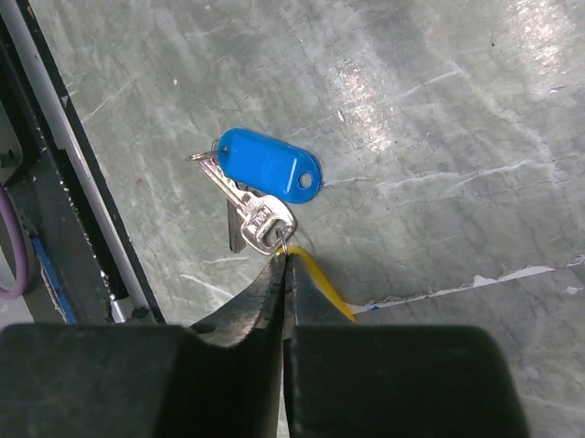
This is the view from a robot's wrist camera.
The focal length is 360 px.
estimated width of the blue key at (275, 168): 2 cm
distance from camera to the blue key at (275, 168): 14 cm
